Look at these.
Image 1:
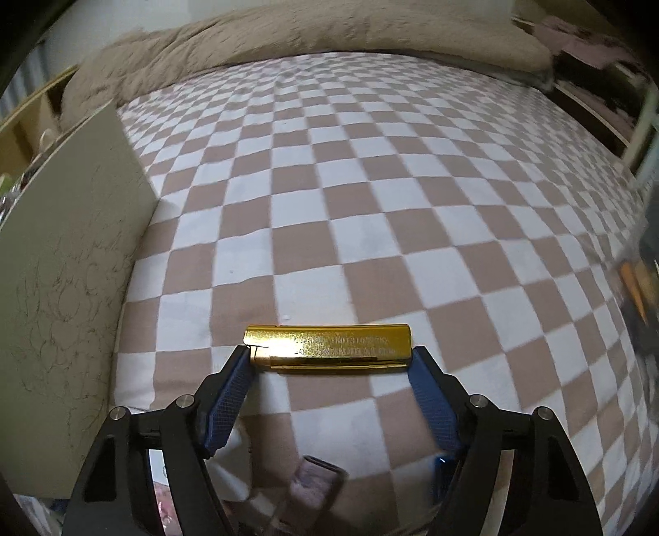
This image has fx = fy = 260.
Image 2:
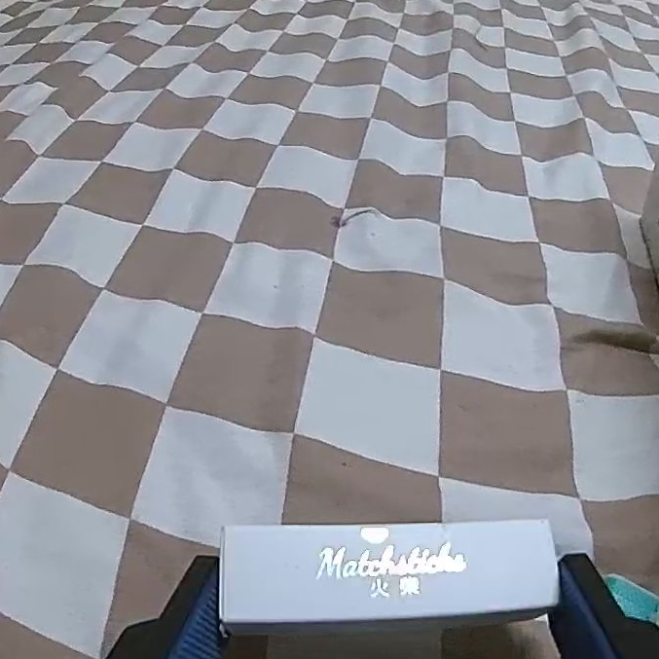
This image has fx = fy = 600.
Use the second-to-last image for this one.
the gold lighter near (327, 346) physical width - 2.3 centimetres
